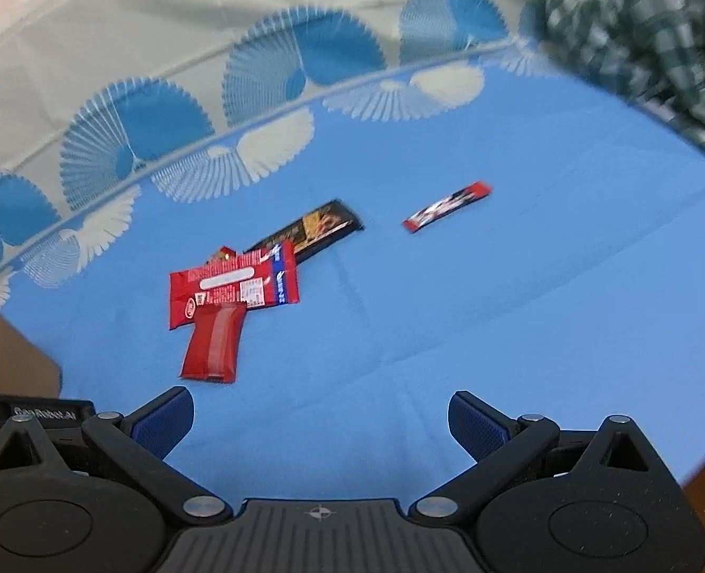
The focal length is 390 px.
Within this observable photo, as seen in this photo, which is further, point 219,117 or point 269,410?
point 219,117

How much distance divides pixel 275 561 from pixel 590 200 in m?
0.427

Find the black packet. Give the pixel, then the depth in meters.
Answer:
[318,229], 0.391 meters

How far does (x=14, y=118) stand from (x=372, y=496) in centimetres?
71.2

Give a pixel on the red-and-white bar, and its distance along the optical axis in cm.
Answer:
(231,288), 36.5 cm

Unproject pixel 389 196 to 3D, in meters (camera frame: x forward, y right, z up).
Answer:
(0.420, 0.041, 0.097)

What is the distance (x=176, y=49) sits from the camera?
478 mm

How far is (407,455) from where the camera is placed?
245 millimetres

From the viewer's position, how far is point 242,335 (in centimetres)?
34.1

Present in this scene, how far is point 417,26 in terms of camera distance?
0.558m

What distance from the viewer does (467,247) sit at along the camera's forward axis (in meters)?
0.351

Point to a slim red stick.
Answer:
(446,206)

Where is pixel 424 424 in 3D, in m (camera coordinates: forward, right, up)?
(0.257, 0.050, -0.093)

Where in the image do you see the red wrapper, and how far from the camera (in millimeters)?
(215, 345), 326 millimeters

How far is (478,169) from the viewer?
42.0 cm

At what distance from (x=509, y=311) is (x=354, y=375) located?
13.3cm

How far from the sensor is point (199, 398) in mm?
306

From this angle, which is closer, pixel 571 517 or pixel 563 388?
pixel 571 517

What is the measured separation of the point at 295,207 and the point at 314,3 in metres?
0.354

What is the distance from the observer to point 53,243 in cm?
53.7

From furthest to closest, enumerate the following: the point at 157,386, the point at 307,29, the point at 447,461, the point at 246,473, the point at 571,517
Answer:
the point at 307,29, the point at 157,386, the point at 246,473, the point at 447,461, the point at 571,517
